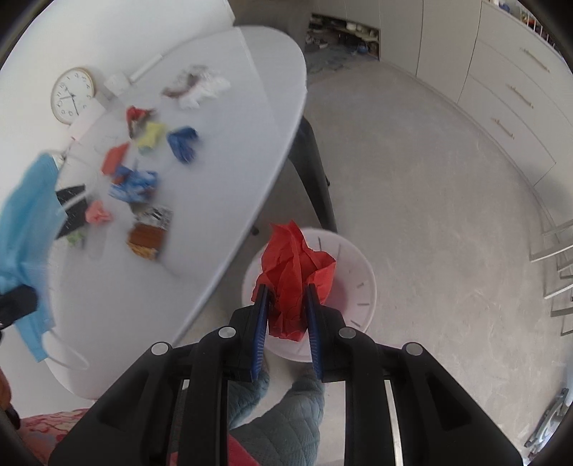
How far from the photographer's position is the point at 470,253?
750 mm

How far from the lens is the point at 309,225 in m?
0.96

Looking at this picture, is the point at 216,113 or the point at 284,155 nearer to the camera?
the point at 284,155

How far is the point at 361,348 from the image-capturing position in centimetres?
6.5

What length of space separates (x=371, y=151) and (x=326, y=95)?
0.56 meters

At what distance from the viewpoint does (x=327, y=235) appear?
1.372ft

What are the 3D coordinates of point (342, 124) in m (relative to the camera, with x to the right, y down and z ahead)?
(0.325, -0.636, 1.118)

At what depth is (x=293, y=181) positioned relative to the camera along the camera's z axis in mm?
1049

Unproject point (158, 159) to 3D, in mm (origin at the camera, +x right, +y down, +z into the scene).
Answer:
(-189, -114, 275)

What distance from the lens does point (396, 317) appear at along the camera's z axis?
75.9cm

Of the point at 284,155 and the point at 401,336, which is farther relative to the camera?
the point at 401,336

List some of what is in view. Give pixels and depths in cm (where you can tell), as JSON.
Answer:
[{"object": "crumpled red paper", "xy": [292, 272], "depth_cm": 11.2}, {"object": "pale round bin", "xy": [355, 287]}, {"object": "round wall clock", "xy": [72, 95]}]

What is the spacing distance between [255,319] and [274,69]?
0.38 meters

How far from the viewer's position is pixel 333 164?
40.91 inches

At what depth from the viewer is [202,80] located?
0.30 metres

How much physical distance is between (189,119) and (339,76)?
1.52m

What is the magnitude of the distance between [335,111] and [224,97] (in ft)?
3.62
